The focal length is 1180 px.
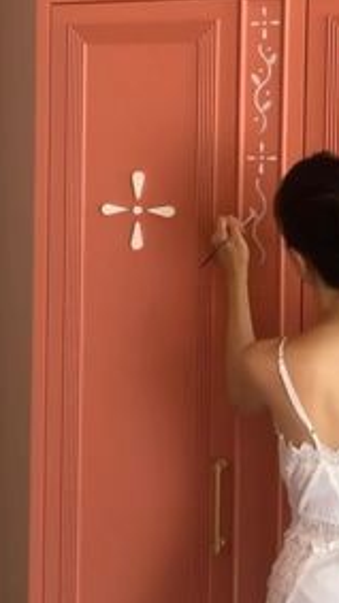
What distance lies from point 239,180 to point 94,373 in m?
0.46

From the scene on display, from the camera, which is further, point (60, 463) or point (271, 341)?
point (60, 463)

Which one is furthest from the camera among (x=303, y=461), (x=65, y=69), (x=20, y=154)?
(x=20, y=154)

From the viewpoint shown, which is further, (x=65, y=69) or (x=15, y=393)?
(x=15, y=393)

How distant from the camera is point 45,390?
227cm

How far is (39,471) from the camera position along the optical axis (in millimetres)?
2288

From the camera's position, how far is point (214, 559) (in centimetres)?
218

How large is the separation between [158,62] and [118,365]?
565 millimetres

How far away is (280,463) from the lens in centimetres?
200

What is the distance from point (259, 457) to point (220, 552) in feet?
0.64

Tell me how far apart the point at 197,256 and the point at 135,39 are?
1.36 ft

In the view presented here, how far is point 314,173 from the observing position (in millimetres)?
1799

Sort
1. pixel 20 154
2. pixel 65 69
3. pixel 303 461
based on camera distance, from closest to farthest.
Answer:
pixel 303 461
pixel 65 69
pixel 20 154

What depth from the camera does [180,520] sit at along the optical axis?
2.20 m

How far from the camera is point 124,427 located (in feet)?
7.28

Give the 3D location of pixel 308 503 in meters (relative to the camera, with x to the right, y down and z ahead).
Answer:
(0.21, 0.31, 1.87)

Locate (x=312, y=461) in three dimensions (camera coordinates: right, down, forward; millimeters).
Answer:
(217, 242, 1845)

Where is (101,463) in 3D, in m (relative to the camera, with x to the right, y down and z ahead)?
(-0.13, 0.30, 2.24)

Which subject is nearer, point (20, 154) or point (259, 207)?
point (259, 207)

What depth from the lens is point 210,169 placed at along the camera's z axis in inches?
82.6

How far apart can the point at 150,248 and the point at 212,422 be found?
0.33 metres

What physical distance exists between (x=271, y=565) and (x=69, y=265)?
65 cm

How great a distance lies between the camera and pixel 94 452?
2245 mm
